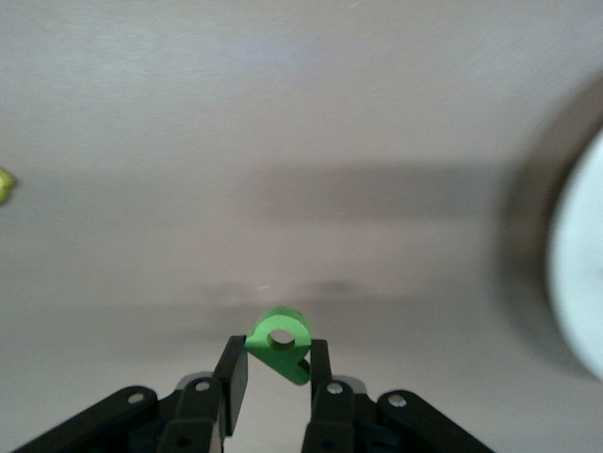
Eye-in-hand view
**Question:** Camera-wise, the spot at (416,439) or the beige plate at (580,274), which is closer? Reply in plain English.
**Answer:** Of the beige plate at (580,274) and the spot at (416,439), the one nearer the lens is the spot at (416,439).

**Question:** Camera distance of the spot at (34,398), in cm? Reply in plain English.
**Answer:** From where the picture was taken, the spot at (34,398) is about 23.0 centimeters away.

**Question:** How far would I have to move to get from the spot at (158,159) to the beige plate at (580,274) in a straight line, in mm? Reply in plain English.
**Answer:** Taking depth into account, the spot at (158,159) and the beige plate at (580,274) are 233 millimeters apart.

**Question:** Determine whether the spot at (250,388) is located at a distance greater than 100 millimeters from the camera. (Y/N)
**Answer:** Y

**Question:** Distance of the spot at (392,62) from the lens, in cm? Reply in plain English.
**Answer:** The spot at (392,62) sits 17.7 centimeters from the camera.

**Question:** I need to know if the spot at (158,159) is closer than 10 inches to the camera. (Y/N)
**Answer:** Y

